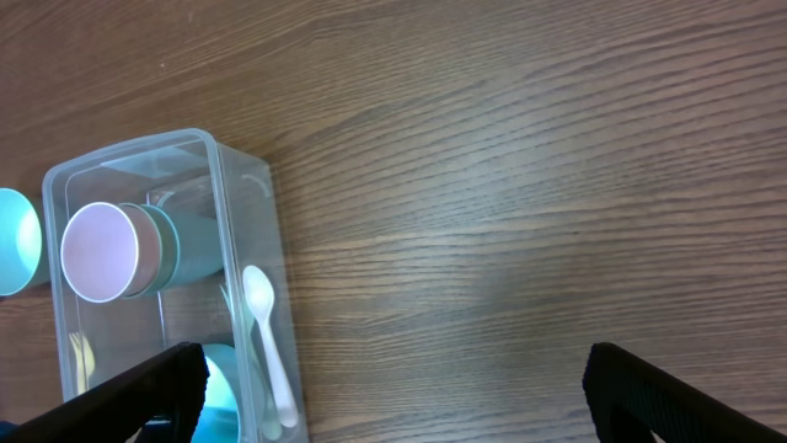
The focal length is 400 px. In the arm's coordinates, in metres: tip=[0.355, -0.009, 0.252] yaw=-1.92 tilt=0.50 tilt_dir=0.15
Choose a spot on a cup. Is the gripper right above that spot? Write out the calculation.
Cup: at (111, 246)
Spot straight below the gripper: (468, 263)
Error right in the picture ≈ -0.253 m
Error up in the picture ≈ 0.016 m
Picture right, in the arm's axes = (cos(yaw), sin(yaw)) = (cos(-1.92), sin(-1.92)) = (-0.342, -0.940)
Picture up, in the arm's axes = (-sin(yaw), cos(yaw)) = (0.940, -0.342)
Move = error right · picture right + error up · picture up = -0.253 · (-0.342, -0.940) + 0.016 · (0.940, -0.342) = (0.102, 0.232) m
New position = tip + move = (0.355, -0.009) + (0.102, 0.232) = (0.457, 0.223) m
Distance to move = √(0.102² + 0.232²) = 0.253 m
Lined up (within 0.02 m)? 0.253 ≥ 0.02, so no
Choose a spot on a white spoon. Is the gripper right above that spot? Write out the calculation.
White spoon: at (258, 288)
Spot straight below the gripper: (468, 263)
Error right in the picture ≈ -0.198 m
Error up in the picture ≈ -0.029 m
Picture right, in the arm's axes = (cos(yaw), sin(yaw)) = (cos(-1.92), sin(-1.92)) = (-0.342, -0.940)
Picture up, in the arm's axes = (-sin(yaw), cos(yaw)) = (0.940, -0.342)
Move = error right · picture right + error up · picture up = -0.198 · (-0.342, -0.940) + (-0.029) · (0.940, -0.342) = (0.040, 0.196) m
New position = tip + move = (0.355, -0.009) + (0.040, 0.196) = (0.395, 0.187) m
Distance to move = √(0.040² + 0.196²) = 0.200 m
Lined up (within 0.02 m)? 0.200 ≥ 0.02, so no
